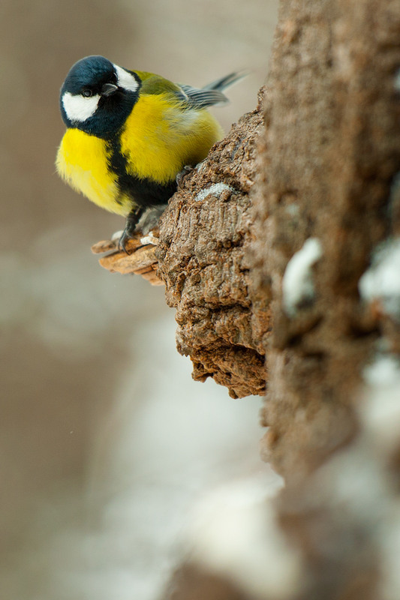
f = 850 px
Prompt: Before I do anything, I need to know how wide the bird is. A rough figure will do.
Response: 6 centimetres

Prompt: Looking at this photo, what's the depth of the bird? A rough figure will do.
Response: 32 centimetres

